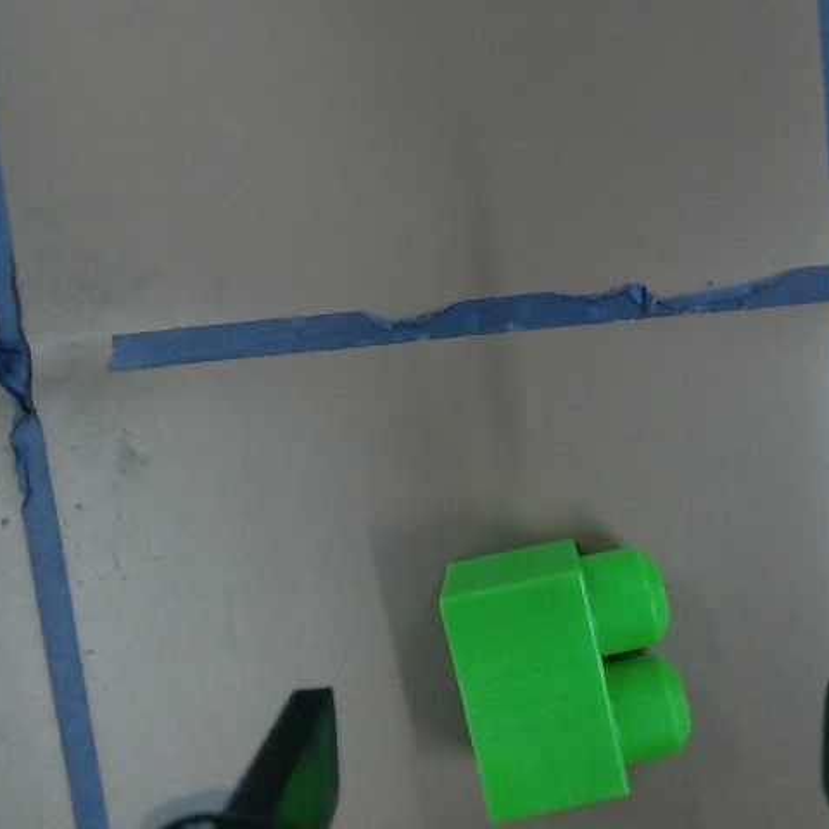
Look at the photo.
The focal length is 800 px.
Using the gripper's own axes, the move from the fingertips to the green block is 1 mm left, 26 mm down and 46 mm forward.
